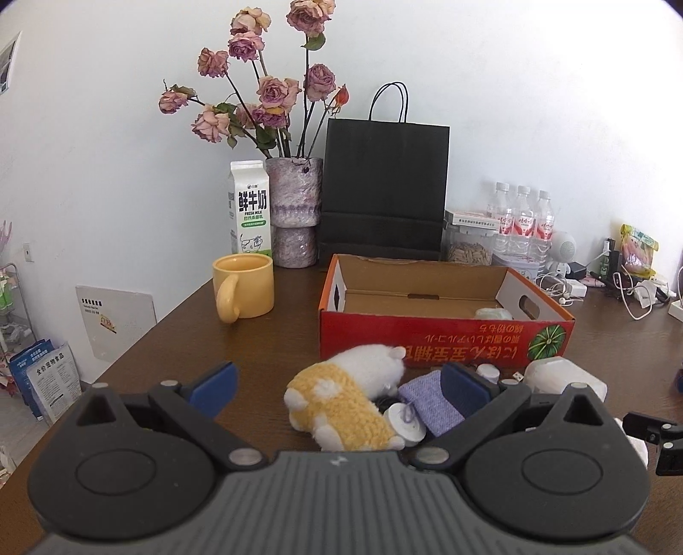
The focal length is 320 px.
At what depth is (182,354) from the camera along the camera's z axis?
362mm

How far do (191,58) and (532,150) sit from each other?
924mm

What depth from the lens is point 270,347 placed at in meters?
0.392

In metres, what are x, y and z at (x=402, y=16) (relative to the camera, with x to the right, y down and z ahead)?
(0.153, -0.655, 0.559)

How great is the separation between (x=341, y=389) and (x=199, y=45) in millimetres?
899

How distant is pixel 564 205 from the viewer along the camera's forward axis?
67.6cm

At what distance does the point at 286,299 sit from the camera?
537mm

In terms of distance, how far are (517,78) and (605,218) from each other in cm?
46.4

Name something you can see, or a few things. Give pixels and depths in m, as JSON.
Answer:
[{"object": "plush toy", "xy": [345, 401], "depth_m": 0.230}, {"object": "purple pouch", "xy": [431, 401], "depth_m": 0.254}, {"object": "red box", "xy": [427, 341], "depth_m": 0.341}, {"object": "milk carton", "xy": [251, 209], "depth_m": 0.597}]

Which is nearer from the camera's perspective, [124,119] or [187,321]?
[187,321]

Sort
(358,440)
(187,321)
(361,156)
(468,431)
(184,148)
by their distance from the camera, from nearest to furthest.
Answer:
(468,431) < (358,440) < (187,321) < (361,156) < (184,148)

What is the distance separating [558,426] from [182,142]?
910mm

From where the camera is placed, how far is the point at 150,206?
0.786 m

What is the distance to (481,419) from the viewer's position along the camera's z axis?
72 mm

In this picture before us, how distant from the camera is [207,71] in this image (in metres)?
0.482

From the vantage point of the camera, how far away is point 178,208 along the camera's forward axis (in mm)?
782

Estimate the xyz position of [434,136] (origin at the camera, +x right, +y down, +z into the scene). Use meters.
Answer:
(0.187, -0.294, 0.563)

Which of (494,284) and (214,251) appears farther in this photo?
(214,251)
